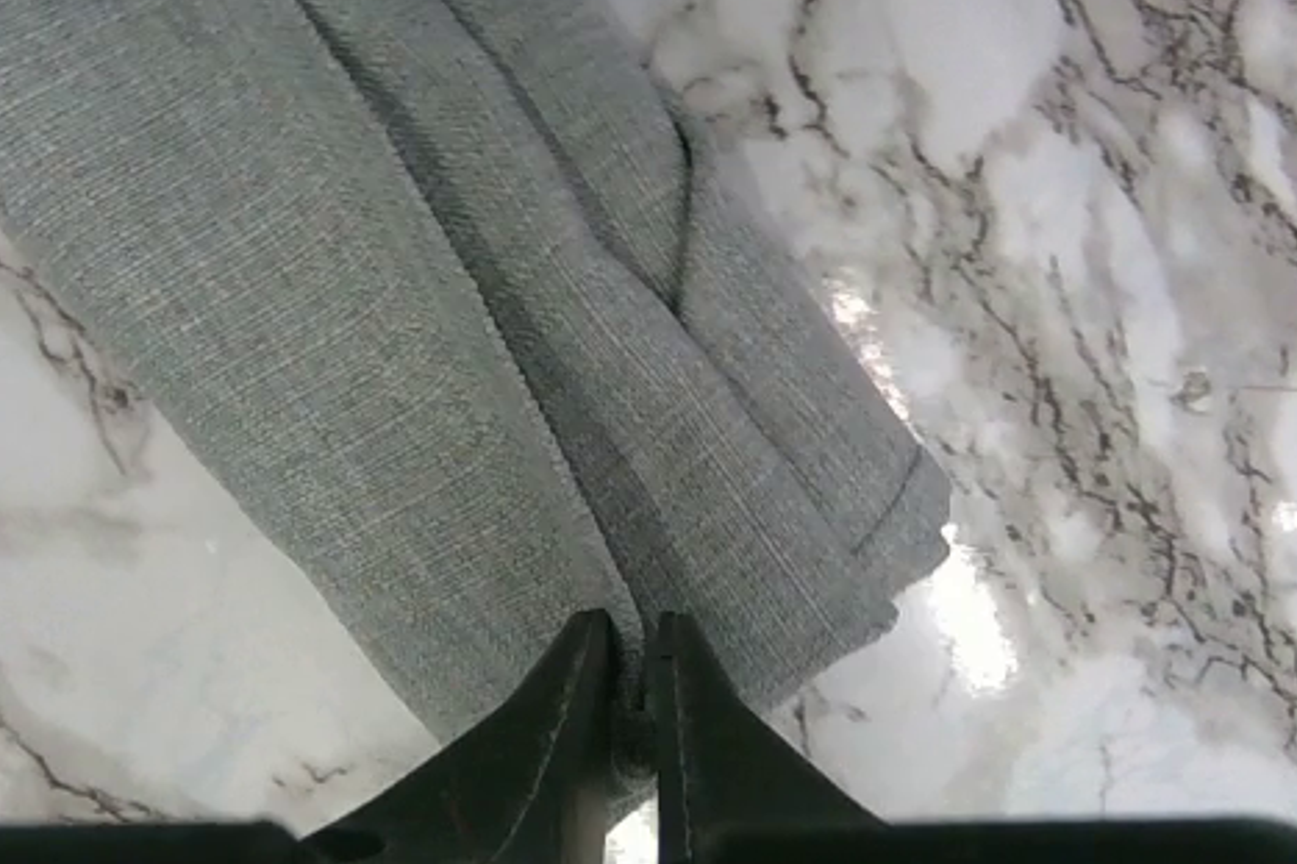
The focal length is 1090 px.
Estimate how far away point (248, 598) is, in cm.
18.9
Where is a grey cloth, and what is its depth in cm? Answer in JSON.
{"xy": [287, 87], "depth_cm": 15.3}
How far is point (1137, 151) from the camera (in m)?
0.173
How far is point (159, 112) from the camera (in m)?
0.153
